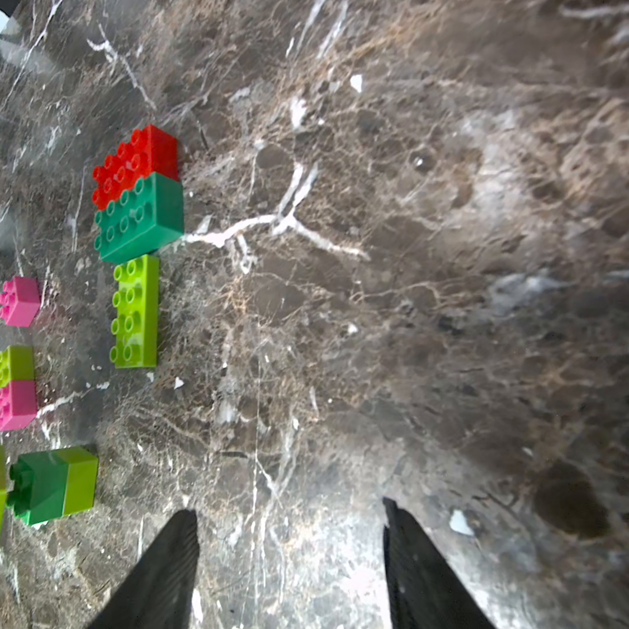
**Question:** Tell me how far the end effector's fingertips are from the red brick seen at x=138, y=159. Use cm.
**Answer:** About 20.0 cm.

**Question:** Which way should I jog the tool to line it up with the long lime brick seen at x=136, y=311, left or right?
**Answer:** Left, I think.

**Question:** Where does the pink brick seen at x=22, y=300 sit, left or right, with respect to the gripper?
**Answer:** Left, no doubt.

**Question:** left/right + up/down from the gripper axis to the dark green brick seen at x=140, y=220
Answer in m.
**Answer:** The gripper should go 0.084 m left and 0.036 m up.

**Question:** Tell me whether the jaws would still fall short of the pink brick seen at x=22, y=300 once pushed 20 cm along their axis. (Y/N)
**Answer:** Y

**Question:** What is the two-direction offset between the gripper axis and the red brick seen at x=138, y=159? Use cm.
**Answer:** The in-plane displacement from the gripper axis to the red brick seen at x=138, y=159 amounts to 8.8 cm left and 6.3 cm up.

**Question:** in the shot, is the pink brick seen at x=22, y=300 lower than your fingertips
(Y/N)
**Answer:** N.

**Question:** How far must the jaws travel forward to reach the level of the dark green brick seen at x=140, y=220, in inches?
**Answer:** 5.7 in more.

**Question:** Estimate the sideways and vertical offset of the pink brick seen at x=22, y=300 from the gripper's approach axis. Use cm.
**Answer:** In the end effector's frame, pointing the fingers straight at the pink brick seen at x=22, y=300 calls for a shift of 24.4 cm left and 5.8 cm down.

